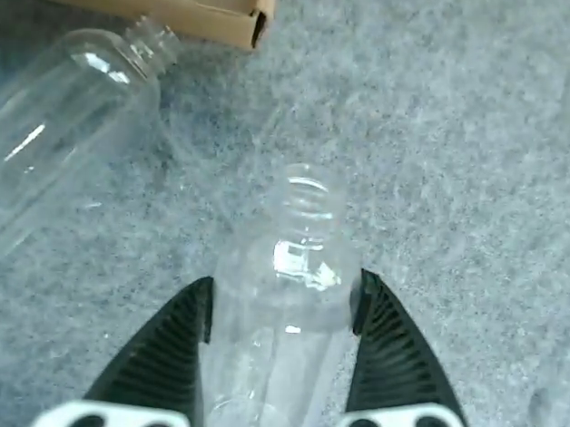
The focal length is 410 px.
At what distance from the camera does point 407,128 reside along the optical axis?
0.639ft

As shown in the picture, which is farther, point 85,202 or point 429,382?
point 85,202

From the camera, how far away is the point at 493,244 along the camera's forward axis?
207 millimetres

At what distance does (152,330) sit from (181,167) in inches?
3.88

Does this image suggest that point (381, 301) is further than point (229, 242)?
No

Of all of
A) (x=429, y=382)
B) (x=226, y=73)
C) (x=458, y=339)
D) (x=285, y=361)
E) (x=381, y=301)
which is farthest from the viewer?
(x=458, y=339)

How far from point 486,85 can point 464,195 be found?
0.055 m

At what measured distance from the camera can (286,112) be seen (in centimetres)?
18.6

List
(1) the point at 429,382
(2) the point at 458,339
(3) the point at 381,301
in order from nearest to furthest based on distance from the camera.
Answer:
(1) the point at 429,382
(3) the point at 381,301
(2) the point at 458,339

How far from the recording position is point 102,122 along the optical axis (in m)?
0.175

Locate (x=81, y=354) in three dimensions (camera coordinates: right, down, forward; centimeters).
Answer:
(-8.9, 6.1, 18.2)

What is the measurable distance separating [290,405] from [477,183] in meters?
0.137

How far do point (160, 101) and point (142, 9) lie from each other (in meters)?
0.035

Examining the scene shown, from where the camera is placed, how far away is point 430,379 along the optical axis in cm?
8.4

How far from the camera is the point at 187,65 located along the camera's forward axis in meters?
0.178

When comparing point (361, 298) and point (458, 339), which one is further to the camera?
point (458, 339)

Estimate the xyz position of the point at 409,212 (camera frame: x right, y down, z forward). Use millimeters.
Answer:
(61, 0, 198)

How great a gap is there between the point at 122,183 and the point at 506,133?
0.605 feet

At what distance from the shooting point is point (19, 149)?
6.75 inches

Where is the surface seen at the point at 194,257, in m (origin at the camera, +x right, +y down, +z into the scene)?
(-0.041, 0.020, 0.185)

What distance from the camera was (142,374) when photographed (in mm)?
85

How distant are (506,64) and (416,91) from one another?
5.0 centimetres

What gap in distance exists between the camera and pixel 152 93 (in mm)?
177
